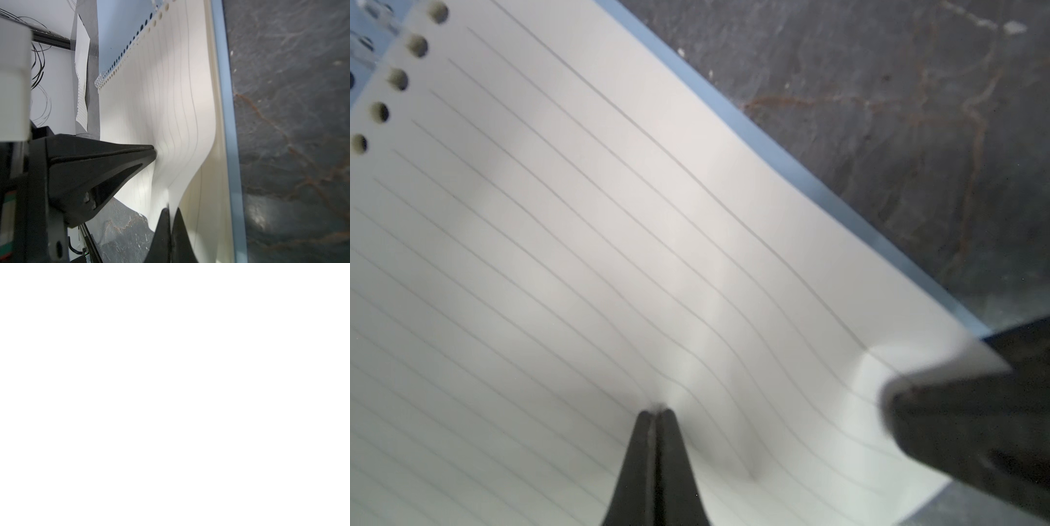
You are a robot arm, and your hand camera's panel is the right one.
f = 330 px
[request] How far apart sideways are the gripper tips and the cream lined page at (547, 244), and in what direction (millimetres)? Roughly is fine. Count right as positive.
[reply] -30
[request] From the tips of the fingers, how far forward along the approach axis is the cream lined page at (547, 244) (millimetres)? Roughly is fine.
[reply] 16
